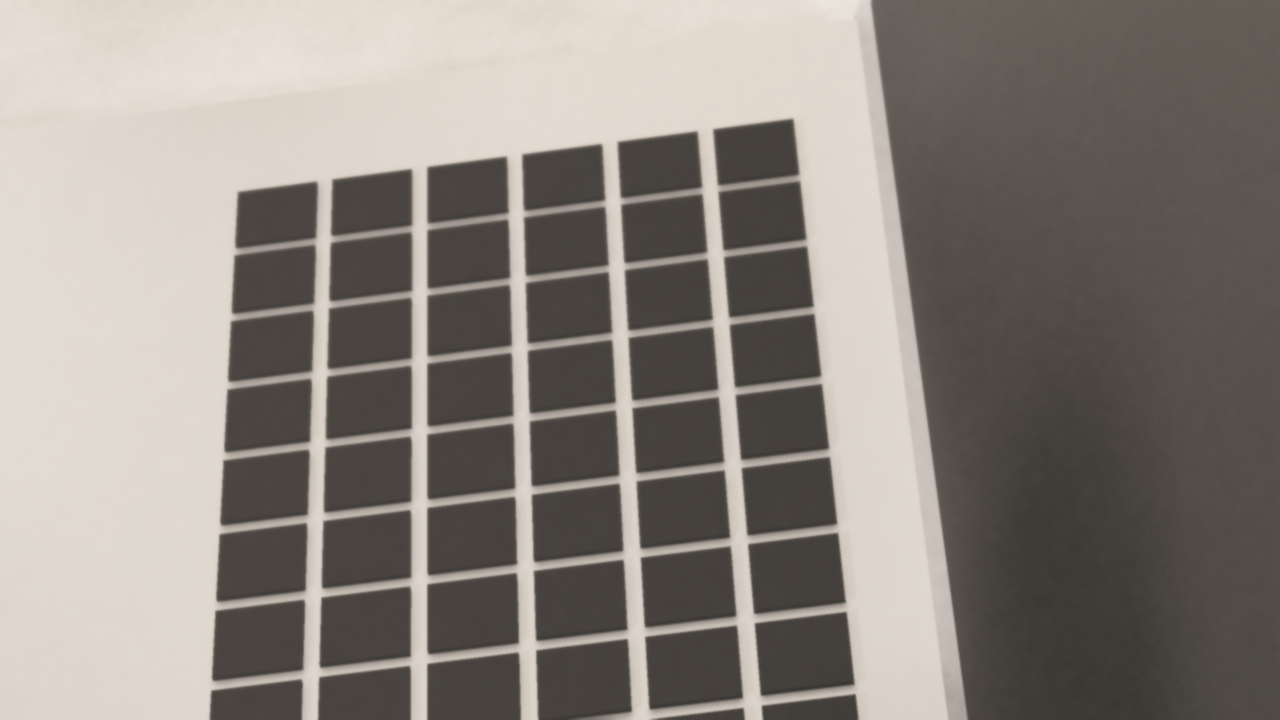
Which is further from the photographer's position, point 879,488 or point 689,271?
point 689,271

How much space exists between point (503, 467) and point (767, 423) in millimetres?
48

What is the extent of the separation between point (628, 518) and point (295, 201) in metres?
0.116

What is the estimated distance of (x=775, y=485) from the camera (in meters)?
0.698

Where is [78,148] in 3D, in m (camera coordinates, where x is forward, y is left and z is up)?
(0.796, 0.114, 0.043)

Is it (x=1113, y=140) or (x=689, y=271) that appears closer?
(x=1113, y=140)

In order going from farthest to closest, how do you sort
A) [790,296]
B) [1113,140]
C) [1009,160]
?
[790,296] → [1009,160] → [1113,140]

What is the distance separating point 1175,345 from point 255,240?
0.813 ft

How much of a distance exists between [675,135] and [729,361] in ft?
0.216

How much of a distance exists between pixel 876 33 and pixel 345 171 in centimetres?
10.9

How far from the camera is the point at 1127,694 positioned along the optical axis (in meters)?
0.568

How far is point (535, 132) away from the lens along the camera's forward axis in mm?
780

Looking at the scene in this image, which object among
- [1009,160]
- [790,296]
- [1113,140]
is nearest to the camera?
[1113,140]

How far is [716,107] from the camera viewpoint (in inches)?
30.62

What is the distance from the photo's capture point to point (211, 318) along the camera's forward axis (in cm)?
75.3

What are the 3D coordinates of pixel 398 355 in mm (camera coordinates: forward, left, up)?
(736, 45, 1)

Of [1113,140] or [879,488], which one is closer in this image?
[1113,140]

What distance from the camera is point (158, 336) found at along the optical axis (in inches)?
29.57

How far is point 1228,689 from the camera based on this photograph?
0.529m

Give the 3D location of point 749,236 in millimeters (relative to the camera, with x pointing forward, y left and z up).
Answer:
(747, -21, 24)

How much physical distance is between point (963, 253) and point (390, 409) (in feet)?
0.371

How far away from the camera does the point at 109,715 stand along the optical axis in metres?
0.681

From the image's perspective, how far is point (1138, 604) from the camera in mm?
570
